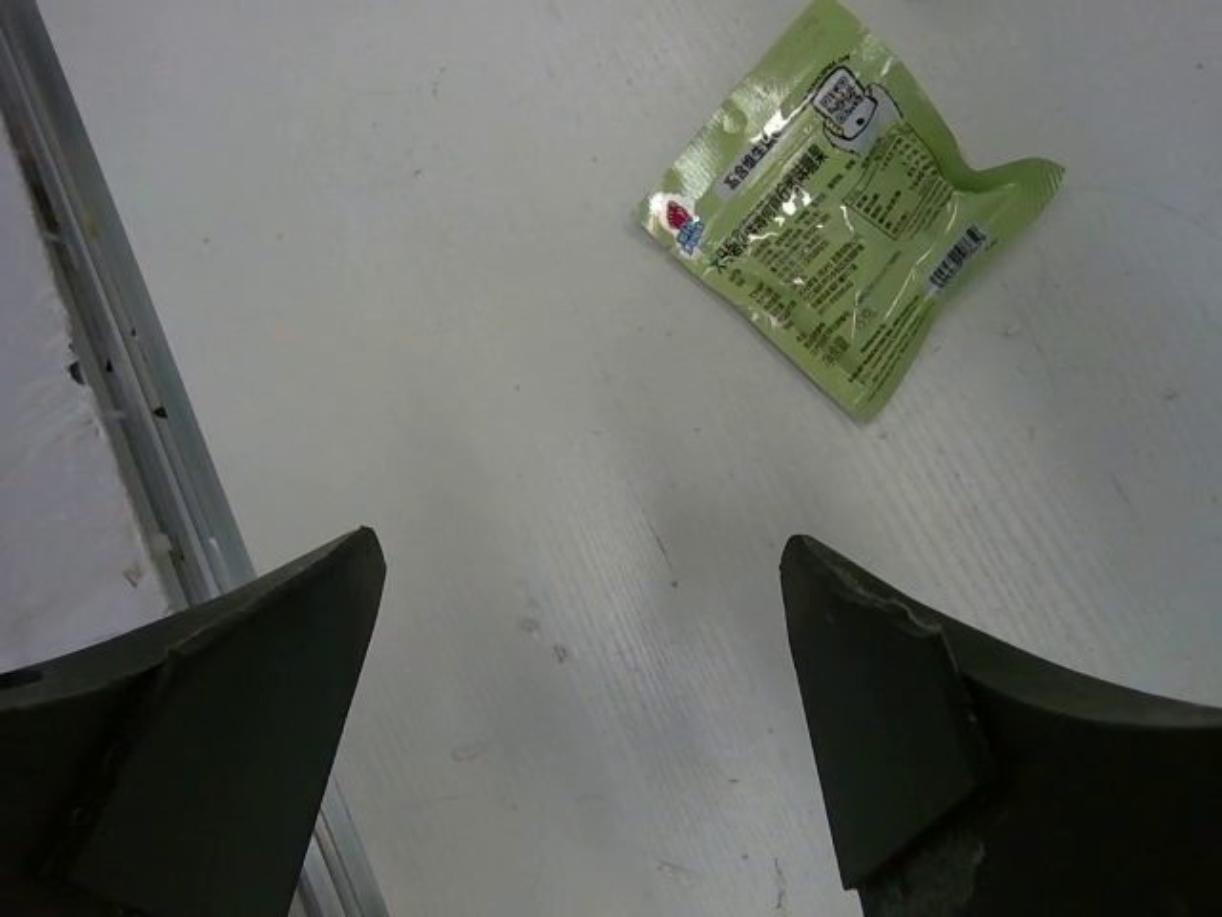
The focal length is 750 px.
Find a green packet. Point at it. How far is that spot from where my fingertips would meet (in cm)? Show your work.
Where the fingertips would meet: pixel (579, 553), depth: about 14.9 cm
Green packet: pixel (825, 201), depth: about 23.9 cm
Forward = object depth - fingertip depth = 23.9 - 14.9 = 9.0 cm
Right of the fingertips: about 7.5 cm
Down from the fingertips: about -10.3 cm
Total distance = sqrt(forward^2 + right^2 + down^2) = sqrt(9.0^2 + 7.5^2 + (-10.3)^2) = 15.6 cm
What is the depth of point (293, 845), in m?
0.110
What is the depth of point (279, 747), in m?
0.104
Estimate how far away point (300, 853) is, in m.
0.112
